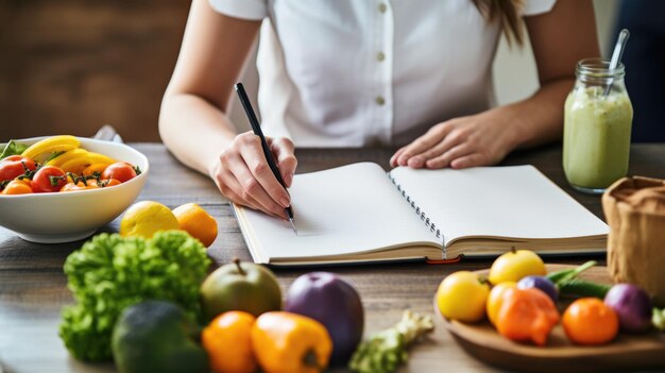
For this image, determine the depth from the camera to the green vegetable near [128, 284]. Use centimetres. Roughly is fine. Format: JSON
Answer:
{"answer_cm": 93}
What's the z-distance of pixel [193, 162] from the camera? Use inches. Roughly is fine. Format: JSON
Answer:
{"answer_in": 54}
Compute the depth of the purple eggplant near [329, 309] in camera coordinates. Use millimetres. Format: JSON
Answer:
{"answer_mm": 941}
